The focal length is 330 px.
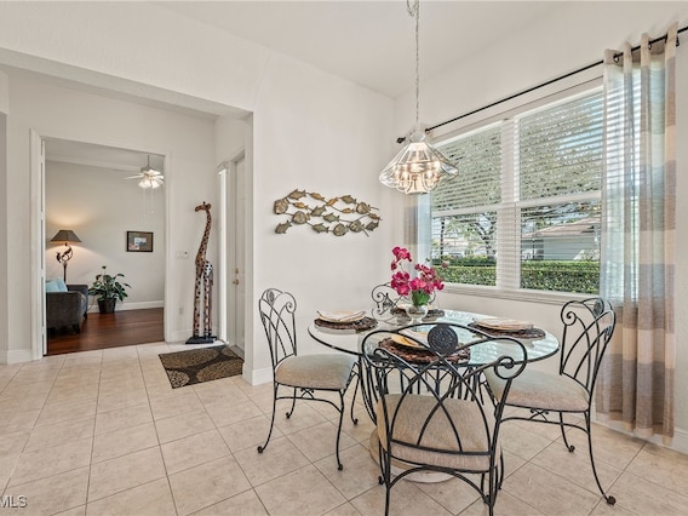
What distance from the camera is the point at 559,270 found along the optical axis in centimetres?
268

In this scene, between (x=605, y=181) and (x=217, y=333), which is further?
(x=217, y=333)

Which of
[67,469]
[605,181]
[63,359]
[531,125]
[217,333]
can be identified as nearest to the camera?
[67,469]

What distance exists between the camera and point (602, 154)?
235cm

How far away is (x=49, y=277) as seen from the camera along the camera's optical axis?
607 cm

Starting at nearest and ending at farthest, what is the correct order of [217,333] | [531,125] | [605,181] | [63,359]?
[605,181] → [531,125] → [63,359] → [217,333]

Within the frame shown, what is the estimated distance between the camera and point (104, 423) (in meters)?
2.26

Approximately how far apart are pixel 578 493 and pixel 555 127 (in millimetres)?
2466

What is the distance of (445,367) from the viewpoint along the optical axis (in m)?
1.35

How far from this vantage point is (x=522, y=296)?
283 centimetres

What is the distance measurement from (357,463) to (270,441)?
1.93 ft

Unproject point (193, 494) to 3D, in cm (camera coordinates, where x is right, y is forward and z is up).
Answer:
(-75, 161, -117)

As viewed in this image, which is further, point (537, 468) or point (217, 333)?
point (217, 333)

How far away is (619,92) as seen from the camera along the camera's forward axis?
7.49 ft

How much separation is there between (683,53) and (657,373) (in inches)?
77.2

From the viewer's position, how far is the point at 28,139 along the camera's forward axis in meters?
3.52

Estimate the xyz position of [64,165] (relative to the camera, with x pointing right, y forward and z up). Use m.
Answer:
(-5.50, 6.27, 1.82)

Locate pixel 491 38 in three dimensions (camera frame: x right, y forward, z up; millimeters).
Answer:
(1278, 2947, 1923)

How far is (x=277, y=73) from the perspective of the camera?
3.14 meters

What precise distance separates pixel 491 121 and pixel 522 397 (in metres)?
2.41

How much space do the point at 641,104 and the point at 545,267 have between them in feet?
3.99

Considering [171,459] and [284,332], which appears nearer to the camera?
[171,459]

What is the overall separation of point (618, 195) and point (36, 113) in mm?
5535
